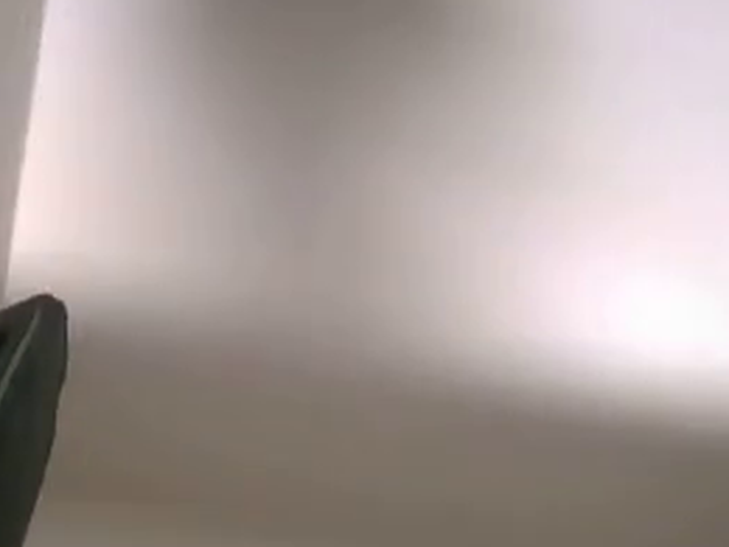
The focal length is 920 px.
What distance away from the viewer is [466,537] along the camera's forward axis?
0.350 metres

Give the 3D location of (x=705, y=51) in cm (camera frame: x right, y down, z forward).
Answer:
(12.2, -7.8, 33.6)

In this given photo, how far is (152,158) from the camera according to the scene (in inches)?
13.66

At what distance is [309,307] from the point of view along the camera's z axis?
0.346m

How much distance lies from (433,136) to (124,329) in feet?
0.449

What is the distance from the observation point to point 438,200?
1.124 ft

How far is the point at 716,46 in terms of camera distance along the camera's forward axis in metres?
0.336

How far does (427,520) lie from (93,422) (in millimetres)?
135

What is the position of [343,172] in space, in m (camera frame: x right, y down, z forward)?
(-0.008, -0.037, 0.344)

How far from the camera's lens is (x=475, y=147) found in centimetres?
34.2

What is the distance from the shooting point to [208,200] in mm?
347

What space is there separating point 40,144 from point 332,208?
0.112m

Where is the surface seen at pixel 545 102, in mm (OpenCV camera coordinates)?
(66, -61, 340)

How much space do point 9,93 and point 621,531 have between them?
0.908ft

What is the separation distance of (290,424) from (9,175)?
0.457ft

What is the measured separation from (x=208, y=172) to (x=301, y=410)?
9.6 cm

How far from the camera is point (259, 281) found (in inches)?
13.66

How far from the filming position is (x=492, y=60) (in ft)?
1.120
